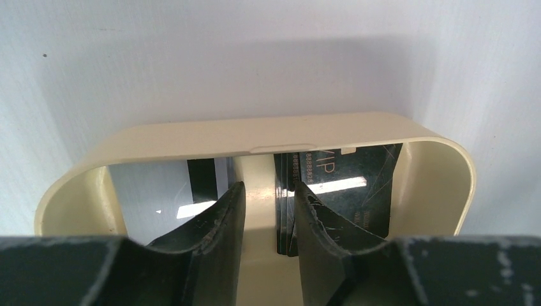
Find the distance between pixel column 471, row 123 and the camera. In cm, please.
From the viewpoint of this photo, pixel column 471, row 123 is 16.6 centimeters away.
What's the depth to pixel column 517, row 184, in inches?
The distance between the lens and pixel column 517, row 184 is 7.8 inches.
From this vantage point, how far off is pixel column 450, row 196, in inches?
From where the picture was taken, pixel column 450, row 196 is about 5.4 inches away.
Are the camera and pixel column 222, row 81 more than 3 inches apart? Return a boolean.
True
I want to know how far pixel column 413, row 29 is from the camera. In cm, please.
The estimated depth of pixel column 413, row 29 from the camera is 13.4 centimeters.
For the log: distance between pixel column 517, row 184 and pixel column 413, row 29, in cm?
The real-world distance between pixel column 517, row 184 and pixel column 413, row 29 is approximately 15.2 centimeters.
